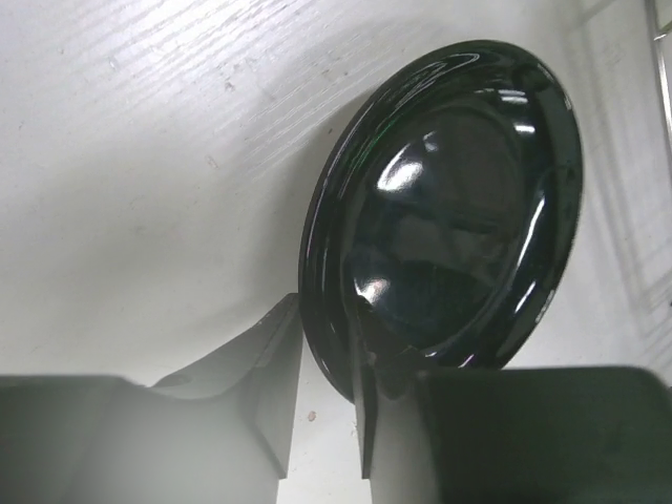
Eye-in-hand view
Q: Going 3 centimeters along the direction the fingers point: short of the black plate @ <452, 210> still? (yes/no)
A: yes
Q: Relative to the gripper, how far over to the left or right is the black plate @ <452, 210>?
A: 5.4 centimeters right
